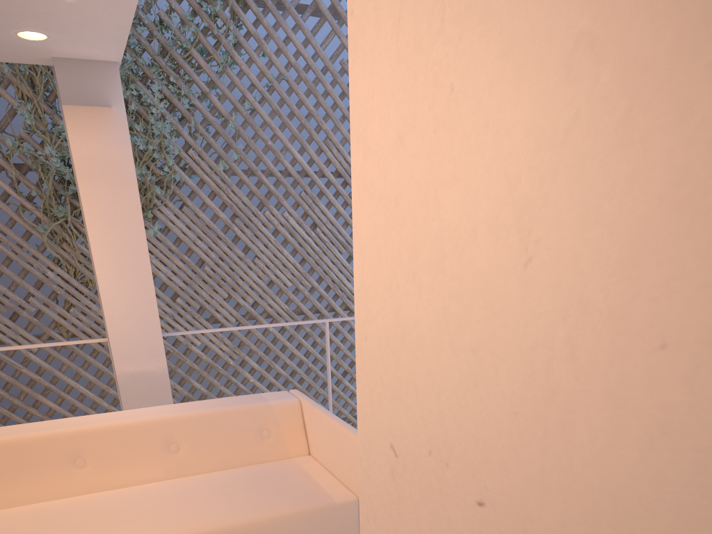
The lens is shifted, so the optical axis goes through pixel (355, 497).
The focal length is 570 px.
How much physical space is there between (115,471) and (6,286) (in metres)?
3.44

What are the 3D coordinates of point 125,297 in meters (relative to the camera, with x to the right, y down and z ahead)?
(-0.66, -0.57, 1.64)

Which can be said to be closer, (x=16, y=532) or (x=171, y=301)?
(x=16, y=532)

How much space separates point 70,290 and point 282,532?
2.37 meters

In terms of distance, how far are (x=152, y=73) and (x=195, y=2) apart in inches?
15.5

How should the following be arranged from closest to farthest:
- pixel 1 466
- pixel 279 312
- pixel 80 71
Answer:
pixel 1 466, pixel 80 71, pixel 279 312

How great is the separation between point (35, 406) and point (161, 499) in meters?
2.22

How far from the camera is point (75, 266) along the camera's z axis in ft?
9.49

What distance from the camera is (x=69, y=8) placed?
1095mm

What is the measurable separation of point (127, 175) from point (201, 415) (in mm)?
684

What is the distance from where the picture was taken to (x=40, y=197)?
2720mm

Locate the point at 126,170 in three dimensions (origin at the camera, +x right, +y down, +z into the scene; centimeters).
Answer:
(-61, -87, 152)

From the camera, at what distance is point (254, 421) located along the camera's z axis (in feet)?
5.04

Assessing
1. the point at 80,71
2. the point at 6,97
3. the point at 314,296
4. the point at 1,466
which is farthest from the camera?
the point at 314,296

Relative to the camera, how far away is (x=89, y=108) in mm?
1445

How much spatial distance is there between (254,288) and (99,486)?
91.6 inches

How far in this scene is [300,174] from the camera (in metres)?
3.35

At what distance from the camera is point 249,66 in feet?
9.91

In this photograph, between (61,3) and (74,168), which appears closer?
(61,3)

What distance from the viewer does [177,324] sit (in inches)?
127

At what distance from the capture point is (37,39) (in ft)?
4.10

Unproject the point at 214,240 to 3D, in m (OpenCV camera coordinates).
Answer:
(-0.79, -1.42, 3.18)
